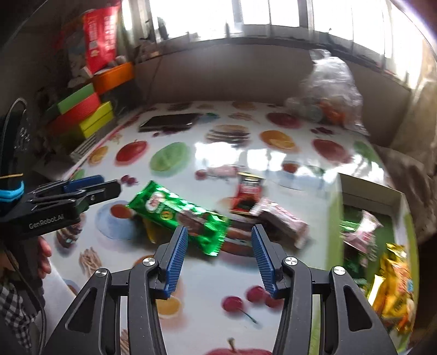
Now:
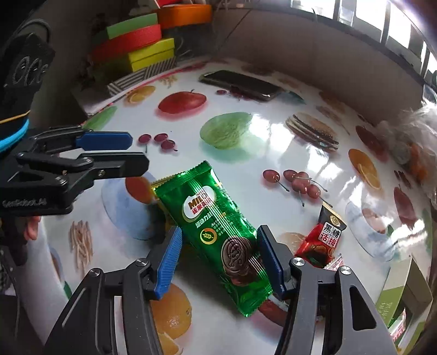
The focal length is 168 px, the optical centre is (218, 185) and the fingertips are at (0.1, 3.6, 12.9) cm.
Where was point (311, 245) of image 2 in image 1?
[239, 198]
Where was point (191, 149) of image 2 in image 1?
[146, 178]
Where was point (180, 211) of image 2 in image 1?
[145, 209]
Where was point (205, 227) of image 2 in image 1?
[162, 211]
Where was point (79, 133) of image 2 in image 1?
[65, 183]
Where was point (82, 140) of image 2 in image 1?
[69, 187]
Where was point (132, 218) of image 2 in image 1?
[122, 229]
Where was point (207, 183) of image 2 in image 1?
[156, 190]
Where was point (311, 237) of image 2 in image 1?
[237, 194]
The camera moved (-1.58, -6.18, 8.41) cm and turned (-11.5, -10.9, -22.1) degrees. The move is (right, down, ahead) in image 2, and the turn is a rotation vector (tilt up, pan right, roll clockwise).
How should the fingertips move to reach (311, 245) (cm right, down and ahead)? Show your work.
Match in image 1: (239, 198)
Lens distortion: too large to triangulate
Depth by eye ≈ 12.7 cm
Right of the camera ≈ 8.3 cm
Down from the camera ≈ 5.3 cm
From the fingertips = (right, down, depth) - fingertips = (8.3, 5.3, 12.7) - (0.1, 3.6, 12.9) = (8.2, 1.7, -0.2) cm
Between the fingers? no
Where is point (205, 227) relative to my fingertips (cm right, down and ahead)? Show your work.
Match in image 1: (162, 211)
Lens distortion: small
With the camera's turn undone = (162, 211) rotated by (11.5, 10.9, 22.1) degrees = (196, 161)
Shift in y = 161 - 227 = -66 px
Pixels from centre = 161 - 185 = -24 px
Depth = (focal length * move down - pixels from centre * move ahead) / shift = (168 * (-6.18) - (-24) * 8.41) / (-66) = (-1038.24 - (-201.84)) / (-66) = -836.4 / (-66) = 12.7 cm
Right of the camera = (x - centre x) * depth / focal length = (205 - 218) * 12.7 / 168 = -1.0 cm
Down from the camera = (y - centre y) * depth / focal length = (227 - 185) * 12.7 / 168 = 3.2 cm
From the fingertips = (right, down, depth) - fingertips = (-1.0, 3.2, 12.7) - (0.1, 3.6, 12.9) = (-1.1, -0.4, -0.2) cm
Between the fingers? yes
